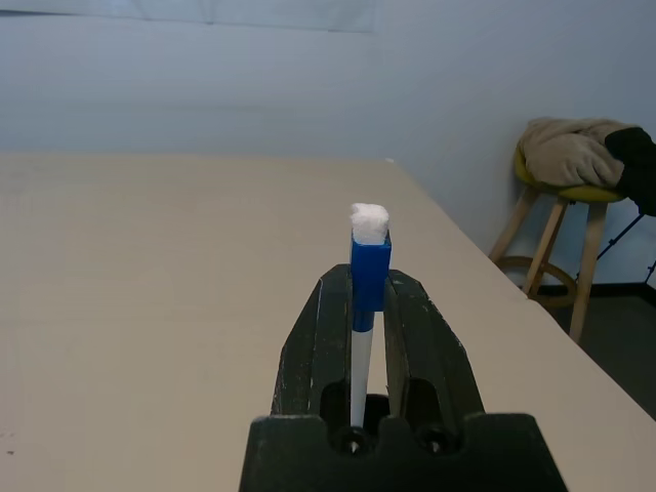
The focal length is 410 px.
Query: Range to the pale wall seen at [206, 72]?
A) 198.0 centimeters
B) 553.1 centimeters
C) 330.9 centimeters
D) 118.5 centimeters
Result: D) 118.5 centimeters
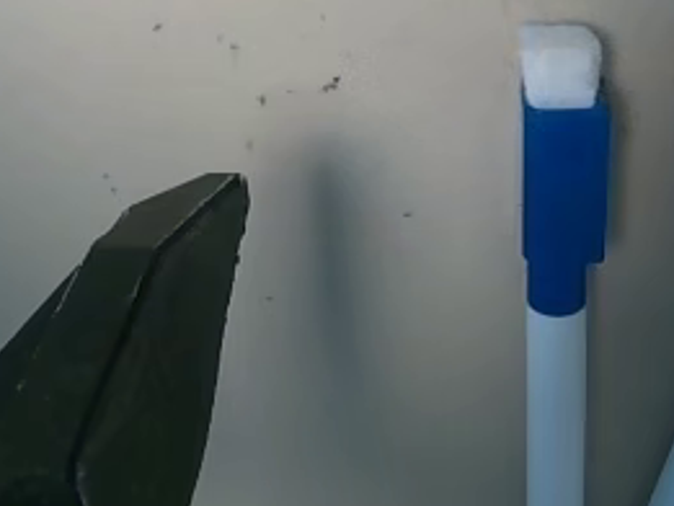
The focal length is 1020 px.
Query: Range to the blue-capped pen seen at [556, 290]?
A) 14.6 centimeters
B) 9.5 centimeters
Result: A) 14.6 centimeters
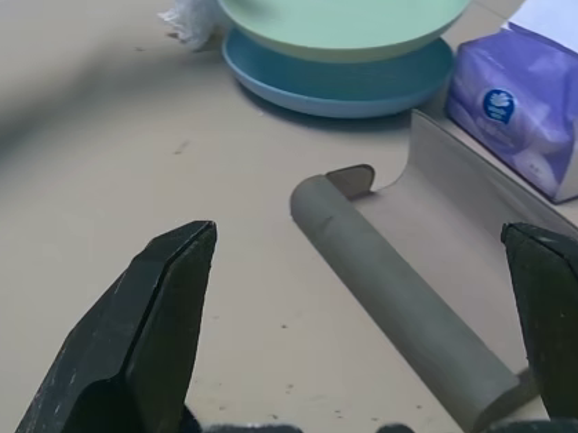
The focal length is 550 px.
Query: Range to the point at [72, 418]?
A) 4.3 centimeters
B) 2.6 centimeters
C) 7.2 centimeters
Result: C) 7.2 centimeters
